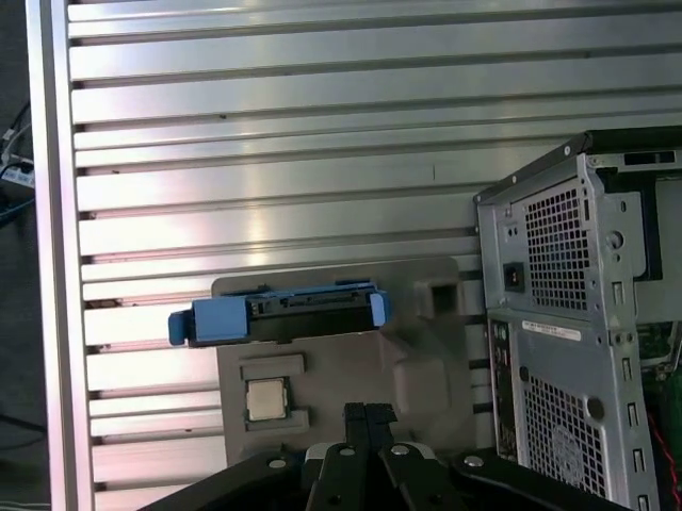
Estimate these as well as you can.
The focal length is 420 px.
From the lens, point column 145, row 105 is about 38 cm away.
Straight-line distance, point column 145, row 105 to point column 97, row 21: 9 cm.
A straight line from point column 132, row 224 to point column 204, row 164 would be 8 cm long.
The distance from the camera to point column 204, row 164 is 38 cm.
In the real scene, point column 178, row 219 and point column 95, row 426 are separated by 20 cm, point to point.
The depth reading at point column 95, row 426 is 37 cm.
